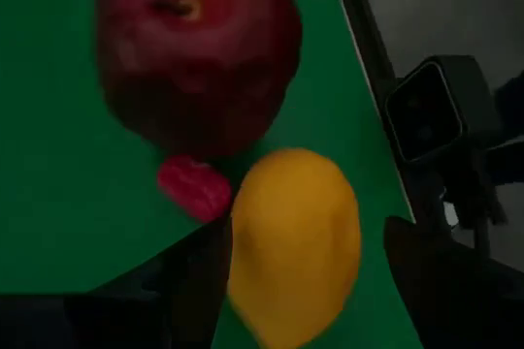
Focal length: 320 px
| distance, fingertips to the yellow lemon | 0.9 cm |
